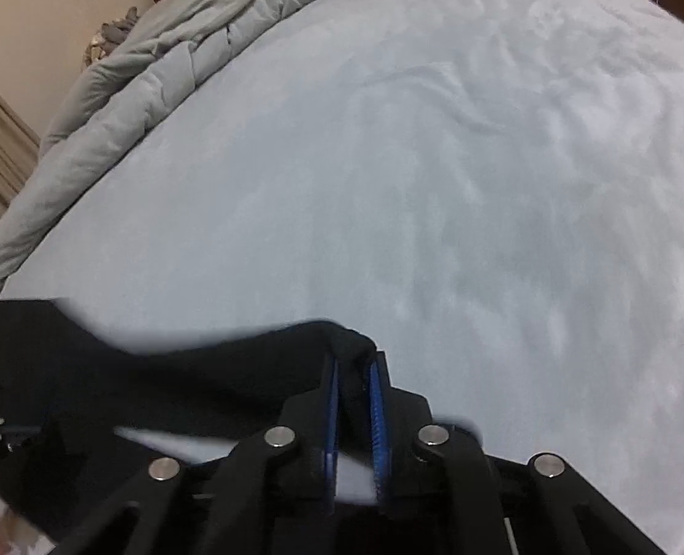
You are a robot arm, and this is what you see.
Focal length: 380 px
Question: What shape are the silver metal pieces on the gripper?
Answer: They are round, like small discs.

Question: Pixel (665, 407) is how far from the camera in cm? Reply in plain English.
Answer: The depth at pixel (665, 407) is 13.1cm.

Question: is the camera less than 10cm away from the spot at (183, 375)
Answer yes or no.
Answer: no

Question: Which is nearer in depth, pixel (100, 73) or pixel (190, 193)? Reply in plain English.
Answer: Between pixel (100, 73) and pixel (190, 193), the lens is nearest to pixel (190, 193).

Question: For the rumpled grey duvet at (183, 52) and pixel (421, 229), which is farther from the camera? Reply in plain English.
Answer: Comparing the rumpled grey duvet at (183, 52) with pixel (421, 229), the object at greater depth is the rumpled grey duvet at (183, 52).

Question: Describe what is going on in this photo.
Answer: A black gripper is holding a piece of dark fabric above a pale, lightly wrinkled sheet that looks like it covers a bed. A thick bedcover is bunched up along the upper left side. Part of the dark fabric looks blurred.

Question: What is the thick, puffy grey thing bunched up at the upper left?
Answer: It looks like a duvet or comforter that has been pushed aside.

